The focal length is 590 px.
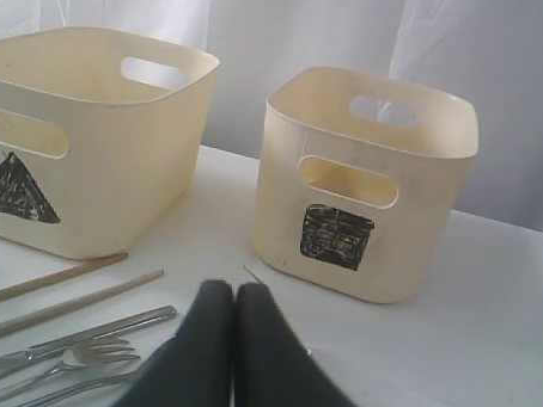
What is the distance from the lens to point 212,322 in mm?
95

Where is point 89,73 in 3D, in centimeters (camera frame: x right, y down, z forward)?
(-22.1, -15.8, 69.4)

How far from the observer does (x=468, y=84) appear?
2.502ft

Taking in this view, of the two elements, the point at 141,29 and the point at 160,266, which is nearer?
the point at 160,266

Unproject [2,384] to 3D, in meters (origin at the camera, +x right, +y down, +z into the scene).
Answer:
(-0.172, 0.116, 0.379)

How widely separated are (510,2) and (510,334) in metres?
0.39

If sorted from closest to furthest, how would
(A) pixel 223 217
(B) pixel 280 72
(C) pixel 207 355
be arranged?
(C) pixel 207 355 → (A) pixel 223 217 → (B) pixel 280 72

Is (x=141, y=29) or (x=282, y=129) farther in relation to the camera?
(x=141, y=29)

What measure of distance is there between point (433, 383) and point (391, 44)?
1.465 ft

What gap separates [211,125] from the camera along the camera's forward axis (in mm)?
869

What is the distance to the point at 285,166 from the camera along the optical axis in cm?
50.4

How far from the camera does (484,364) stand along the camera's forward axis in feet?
1.65

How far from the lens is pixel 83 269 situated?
0.51 m

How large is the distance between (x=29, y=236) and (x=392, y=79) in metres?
0.45

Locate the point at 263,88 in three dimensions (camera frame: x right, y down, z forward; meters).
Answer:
(-0.011, -0.162, 0.821)

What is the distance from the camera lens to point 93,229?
1.644ft

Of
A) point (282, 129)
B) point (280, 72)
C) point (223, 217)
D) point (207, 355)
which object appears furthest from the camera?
point (280, 72)

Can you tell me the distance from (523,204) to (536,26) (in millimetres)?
241

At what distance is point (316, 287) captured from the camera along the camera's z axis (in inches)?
21.82

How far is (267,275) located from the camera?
0.56 m

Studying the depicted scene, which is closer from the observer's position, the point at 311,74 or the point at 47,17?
the point at 311,74

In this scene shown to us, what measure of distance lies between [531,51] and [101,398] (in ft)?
2.06

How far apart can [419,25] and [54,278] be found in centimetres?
52.7
